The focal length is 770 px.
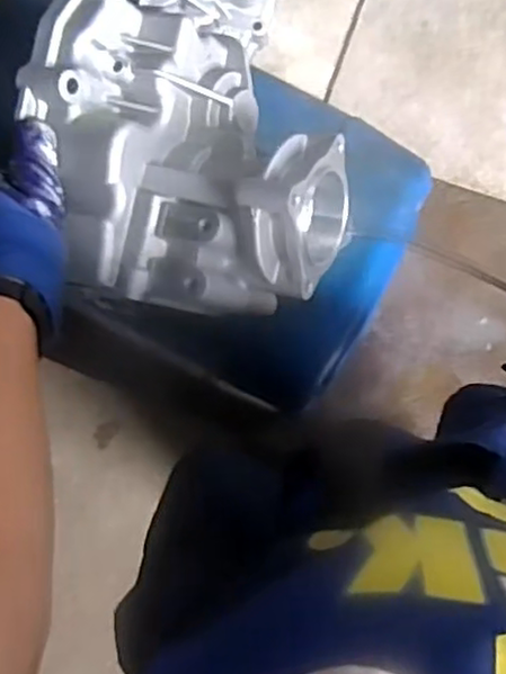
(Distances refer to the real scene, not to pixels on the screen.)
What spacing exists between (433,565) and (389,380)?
2.224 feet

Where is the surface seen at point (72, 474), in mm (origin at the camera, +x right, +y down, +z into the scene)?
(-318, 242, 1396)

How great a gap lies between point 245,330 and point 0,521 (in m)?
0.404

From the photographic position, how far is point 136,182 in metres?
0.533

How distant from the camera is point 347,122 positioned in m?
0.712

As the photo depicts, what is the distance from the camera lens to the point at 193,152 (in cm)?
55.4

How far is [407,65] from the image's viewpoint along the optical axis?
91.2 centimetres

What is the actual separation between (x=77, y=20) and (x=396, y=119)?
1.577ft

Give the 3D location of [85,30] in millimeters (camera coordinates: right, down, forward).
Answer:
(-114, -212, 532)

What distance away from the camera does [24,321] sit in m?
0.442

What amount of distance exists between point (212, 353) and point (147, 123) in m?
0.243

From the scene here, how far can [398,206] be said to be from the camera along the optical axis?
67.7 cm

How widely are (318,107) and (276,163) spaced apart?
24.4cm

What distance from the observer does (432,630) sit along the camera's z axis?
0.631 feet

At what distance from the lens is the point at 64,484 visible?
1.390 m

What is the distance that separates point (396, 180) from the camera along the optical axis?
0.679 meters

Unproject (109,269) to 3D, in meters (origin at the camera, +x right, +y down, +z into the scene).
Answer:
(-0.097, -0.047, 0.533)
